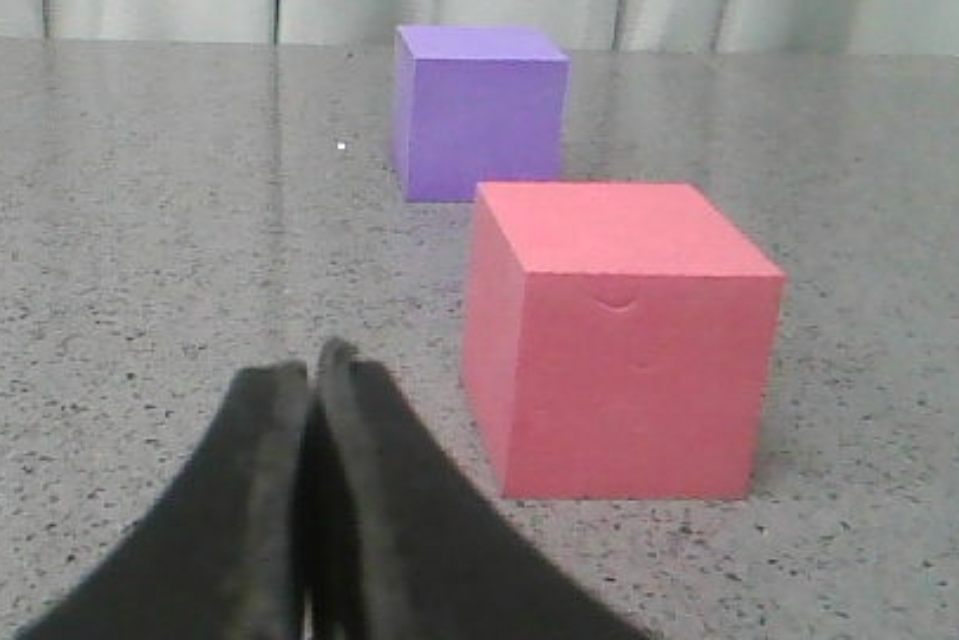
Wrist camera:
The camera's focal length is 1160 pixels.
Depth estimate for the pink-red cube near (620,301), please.

26.3 centimeters

the pink-red cube near (620,301) how wide

7.9 centimeters

Distance of the purple cube near (478,116) from the lens?

45.6 centimeters

